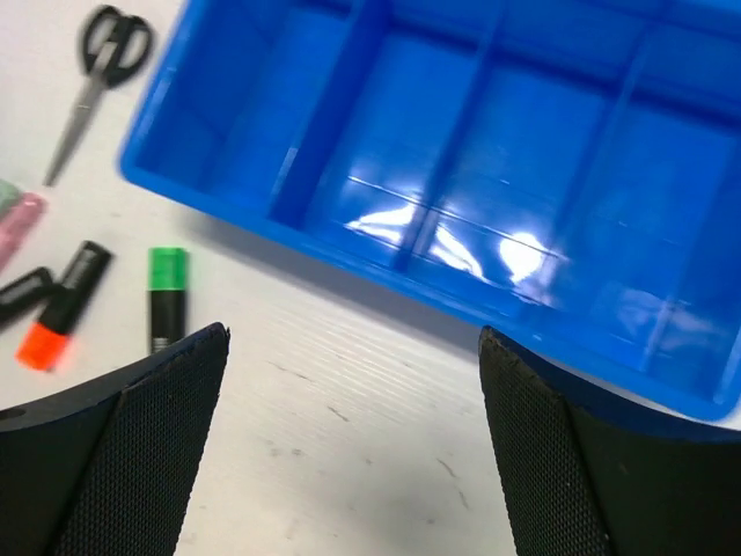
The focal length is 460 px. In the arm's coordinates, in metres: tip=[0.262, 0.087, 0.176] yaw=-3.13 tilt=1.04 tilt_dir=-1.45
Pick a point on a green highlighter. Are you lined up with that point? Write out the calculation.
Green highlighter: at (168, 261)
Where the gripper would land if lowered straight down: (405, 342)
Offset right in the picture ≈ -0.173 m
Offset up in the picture ≈ 0.058 m
Picture right, in the arm's axes = (cos(yaw), sin(yaw)) = (cos(-3.13), sin(-3.13)) = (-1.000, -0.012)
Picture up, in the arm's axes = (-sin(yaw), cos(yaw)) = (0.012, -1.000)
Move = offset right × picture right + offset up × picture up = -0.173 × (-1.000, -0.012) + 0.058 × (0.012, -1.000) = (0.174, -0.056) m
Target = tip + move = (0.262, 0.087) + (0.174, -0.056) = (0.436, 0.031) m
Distance to move = √(0.174² + (-0.056)²) = 0.183 m
Lined up (within 0.02 m)? 0.183 ≥ 0.02, so no
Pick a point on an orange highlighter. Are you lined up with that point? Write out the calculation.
Orange highlighter: at (48, 338)
Where the gripper would land if lowered straight down: (405, 342)
Offset right in the picture ≈ -0.273 m
Offset up in the picture ≈ 0.001 m
Picture right, in the arm's axes = (cos(yaw), sin(yaw)) = (cos(-3.13), sin(-3.13)) = (-1.000, -0.012)
Picture up, in the arm's axes = (-sin(yaw), cos(yaw)) = (0.012, -1.000)
Move = offset right × picture right + offset up × picture up = -0.273 × (-1.000, -0.012) + 0.001 × (0.012, -1.000) = (0.273, 0.002) m
Target = tip + move = (0.262, 0.087) + (0.273, 0.002) = (0.535, 0.089) m
Distance to move = √(0.273² + 0.002²) = 0.273 m
Lined up (within 0.02 m)? 0.273 ≥ 0.02, so no
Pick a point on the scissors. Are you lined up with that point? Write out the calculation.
Scissors: at (107, 74)
Where the gripper would land if lowered straight down: (405, 342)
Offset right in the picture ≈ -0.242 m
Offset up in the picture ≈ 0.216 m
Picture right, in the arm's axes = (cos(yaw), sin(yaw)) = (cos(-3.13), sin(-3.13)) = (-1.000, -0.012)
Picture up, in the arm's axes = (-sin(yaw), cos(yaw)) = (0.012, -1.000)
Move = offset right × picture right + offset up × picture up = -0.242 × (-1.000, -0.012) + 0.216 × (0.012, -1.000) = (0.245, -0.213) m
Target = tip + move = (0.262, 0.087) + (0.245, -0.213) = (0.507, -0.126) m
Distance to move = √(0.245² + (-0.213)²) = 0.325 m
Lined up (within 0.02 m)? 0.325 ≥ 0.02, so no
